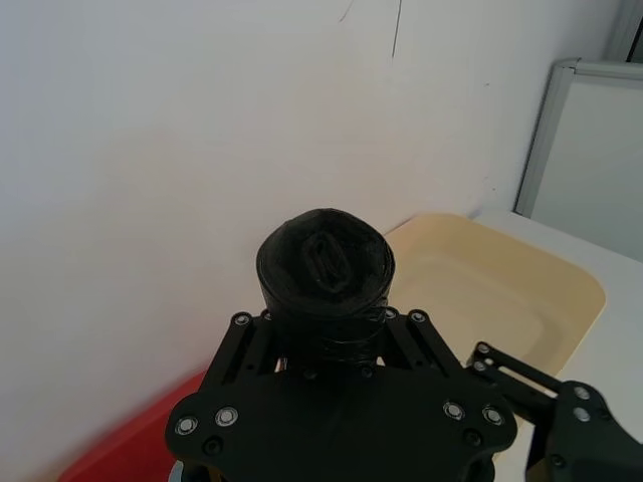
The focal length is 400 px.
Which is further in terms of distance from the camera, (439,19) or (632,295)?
(632,295)

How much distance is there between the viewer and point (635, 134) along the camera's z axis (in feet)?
2.021

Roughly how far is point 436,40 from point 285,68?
0.193 meters

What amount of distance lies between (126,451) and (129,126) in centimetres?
29.0

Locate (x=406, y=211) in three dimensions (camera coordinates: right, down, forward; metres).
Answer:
(0.119, -0.043, 0.548)

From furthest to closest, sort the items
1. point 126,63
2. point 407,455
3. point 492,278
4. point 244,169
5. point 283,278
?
point 492,278 → point 244,169 → point 126,63 → point 283,278 → point 407,455

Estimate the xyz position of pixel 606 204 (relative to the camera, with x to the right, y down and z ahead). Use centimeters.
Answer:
(50.5, -6.8, 69.2)

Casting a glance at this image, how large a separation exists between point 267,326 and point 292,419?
0.053 metres

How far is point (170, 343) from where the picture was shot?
1.226 ft

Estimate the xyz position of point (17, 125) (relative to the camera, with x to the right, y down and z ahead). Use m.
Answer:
(-0.170, -0.066, 0.220)

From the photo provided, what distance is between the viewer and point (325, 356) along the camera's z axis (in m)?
0.129

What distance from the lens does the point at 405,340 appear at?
145 millimetres

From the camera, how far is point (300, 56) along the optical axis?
31.4 cm

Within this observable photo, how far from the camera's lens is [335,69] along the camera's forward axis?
0.343 metres

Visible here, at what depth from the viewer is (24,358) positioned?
0.928 ft

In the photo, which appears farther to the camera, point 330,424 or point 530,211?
point 530,211

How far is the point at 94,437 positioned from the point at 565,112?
80.0cm

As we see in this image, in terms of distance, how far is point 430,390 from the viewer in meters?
0.112

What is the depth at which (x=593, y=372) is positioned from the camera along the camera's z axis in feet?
1.516

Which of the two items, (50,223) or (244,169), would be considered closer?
(50,223)

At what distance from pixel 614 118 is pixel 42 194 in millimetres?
765

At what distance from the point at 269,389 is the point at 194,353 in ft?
1.051

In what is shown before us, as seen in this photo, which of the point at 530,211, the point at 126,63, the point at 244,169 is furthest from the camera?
the point at 530,211
